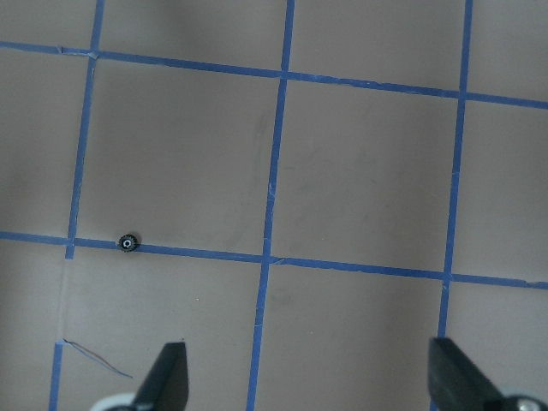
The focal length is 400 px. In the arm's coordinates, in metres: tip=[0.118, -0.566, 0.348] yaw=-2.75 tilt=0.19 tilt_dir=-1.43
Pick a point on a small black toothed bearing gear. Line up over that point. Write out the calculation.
Small black toothed bearing gear: at (128, 243)
Where the gripper would land: (273, 271)
Error right in the picture ≈ -0.180 m
Error up in the picture ≈ 0.040 m
Picture right, in the arm's axes = (cos(yaw), sin(yaw)) = (cos(-2.75), sin(-2.75)) = (-0.924, -0.382)
Picture up, in the arm's axes = (-sin(yaw), cos(yaw)) = (0.382, -0.924)
Move = error right * picture right + error up * picture up = -0.180 * (-0.924, -0.382) + 0.040 * (0.382, -0.924) = (0.182, 0.032) m
New position = tip + move = (0.118, -0.566) + (0.182, 0.032) = (0.300, -0.534) m
Length of the move = sqrt(0.182^2 + 0.032^2) = 0.185 m
Lined up already (within 0.02 m)? 0.185 >= 0.02, so no
